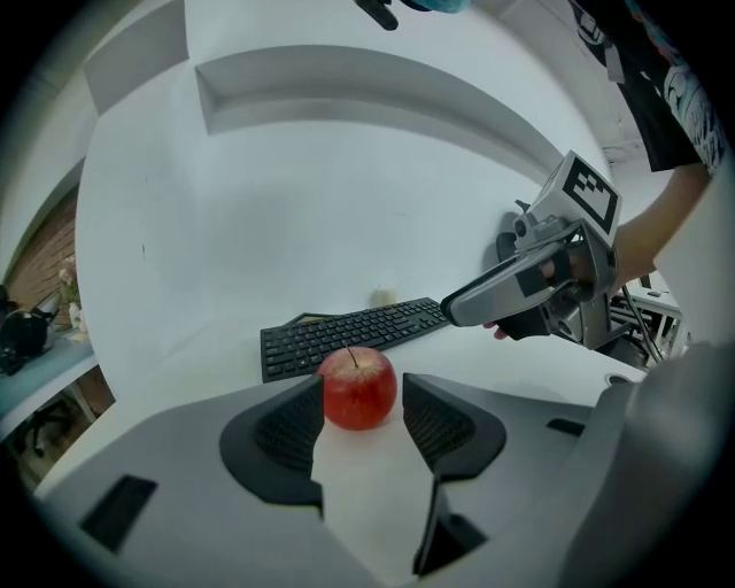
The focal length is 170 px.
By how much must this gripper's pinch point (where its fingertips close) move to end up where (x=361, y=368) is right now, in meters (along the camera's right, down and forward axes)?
(-0.013, 0.013, 0.035)

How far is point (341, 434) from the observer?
148mm

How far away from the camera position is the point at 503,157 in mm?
526

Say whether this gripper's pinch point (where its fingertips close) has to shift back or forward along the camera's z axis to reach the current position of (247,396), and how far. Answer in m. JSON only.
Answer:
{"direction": "back", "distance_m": 0.052}

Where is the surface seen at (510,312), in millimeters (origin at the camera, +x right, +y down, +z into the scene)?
(98, 14, 98)

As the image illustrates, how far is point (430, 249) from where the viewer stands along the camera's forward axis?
52.5cm

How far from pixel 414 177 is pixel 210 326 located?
735 mm

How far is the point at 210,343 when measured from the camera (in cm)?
29.5

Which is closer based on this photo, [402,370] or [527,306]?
[527,306]

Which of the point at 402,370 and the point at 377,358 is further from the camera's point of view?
the point at 402,370

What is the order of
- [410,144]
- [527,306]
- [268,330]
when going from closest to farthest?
[527,306]
[268,330]
[410,144]

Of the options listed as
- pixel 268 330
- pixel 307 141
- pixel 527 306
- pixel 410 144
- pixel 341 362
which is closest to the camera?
pixel 527 306

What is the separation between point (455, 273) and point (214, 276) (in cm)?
75.4

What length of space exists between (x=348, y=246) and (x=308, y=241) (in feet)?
0.358

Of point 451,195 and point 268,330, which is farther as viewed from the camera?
point 451,195

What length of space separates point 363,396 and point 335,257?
0.389 meters

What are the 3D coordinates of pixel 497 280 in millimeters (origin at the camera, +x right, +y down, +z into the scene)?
(89, -8, 102)

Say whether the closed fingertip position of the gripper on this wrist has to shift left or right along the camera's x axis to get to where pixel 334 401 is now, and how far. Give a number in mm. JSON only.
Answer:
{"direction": "left", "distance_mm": 37}

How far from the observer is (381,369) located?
5.88 inches

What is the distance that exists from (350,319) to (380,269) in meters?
0.205

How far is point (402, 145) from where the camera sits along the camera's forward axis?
0.437 metres

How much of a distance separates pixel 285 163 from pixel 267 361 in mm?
483

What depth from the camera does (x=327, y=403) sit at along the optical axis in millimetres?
140

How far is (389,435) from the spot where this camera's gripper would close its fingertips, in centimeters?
10.1

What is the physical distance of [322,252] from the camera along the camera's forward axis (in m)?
0.453

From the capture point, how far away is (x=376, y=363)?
0.153 m

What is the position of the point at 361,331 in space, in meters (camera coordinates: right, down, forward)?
(-0.012, 0.074, 0.325)
